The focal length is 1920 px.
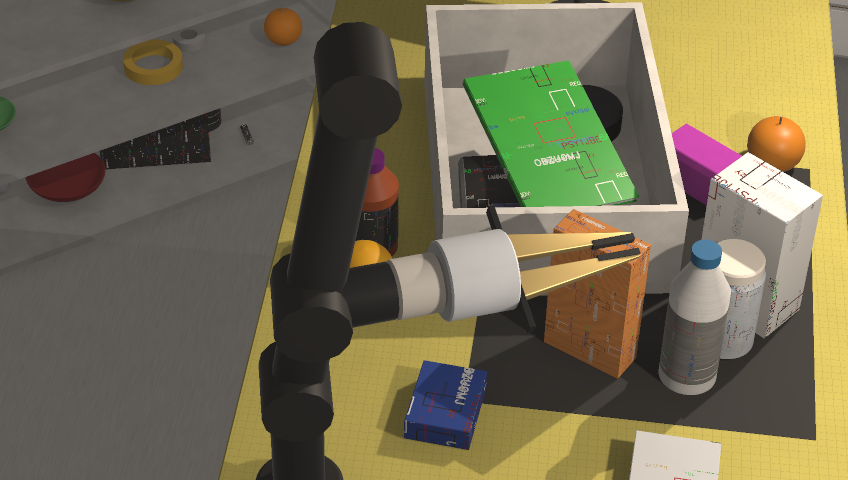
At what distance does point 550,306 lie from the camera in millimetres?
2012

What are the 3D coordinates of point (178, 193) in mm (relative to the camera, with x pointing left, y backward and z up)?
(460, -3603, 87)

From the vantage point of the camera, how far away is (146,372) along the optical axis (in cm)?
327.8

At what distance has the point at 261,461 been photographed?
6.302ft

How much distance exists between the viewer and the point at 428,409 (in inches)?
76.36

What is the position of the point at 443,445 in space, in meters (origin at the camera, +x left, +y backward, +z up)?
(-0.020, -1.939, -0.207)

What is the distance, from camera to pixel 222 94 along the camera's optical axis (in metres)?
3.505

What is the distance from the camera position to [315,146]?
1.550 metres

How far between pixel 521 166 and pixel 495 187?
4.6cm

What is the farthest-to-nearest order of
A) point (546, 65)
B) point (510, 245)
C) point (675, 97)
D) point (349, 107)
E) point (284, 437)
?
point (675, 97)
point (546, 65)
point (284, 437)
point (510, 245)
point (349, 107)

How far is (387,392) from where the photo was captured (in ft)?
6.542

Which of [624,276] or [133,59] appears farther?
[133,59]

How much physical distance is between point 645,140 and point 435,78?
0.258 metres

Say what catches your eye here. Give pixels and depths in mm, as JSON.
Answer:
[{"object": "bottle", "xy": [695, 322], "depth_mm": 1928}]

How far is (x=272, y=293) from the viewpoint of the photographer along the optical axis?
1.617 m

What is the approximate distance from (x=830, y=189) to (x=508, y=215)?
1.468 ft

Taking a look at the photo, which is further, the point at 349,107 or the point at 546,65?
the point at 546,65

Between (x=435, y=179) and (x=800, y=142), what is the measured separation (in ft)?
1.420
